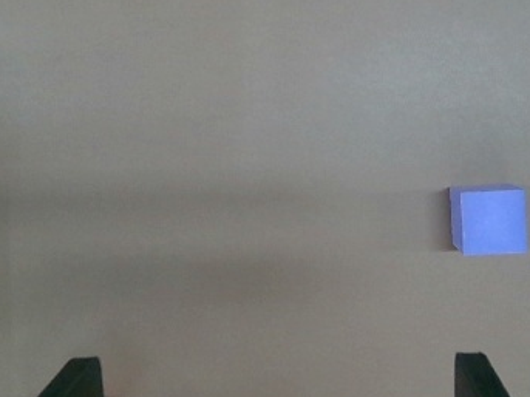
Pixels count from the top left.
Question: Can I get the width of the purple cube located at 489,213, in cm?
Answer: It measures about 6.8cm.

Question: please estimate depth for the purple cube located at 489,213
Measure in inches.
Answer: About 21.9in from the camera.

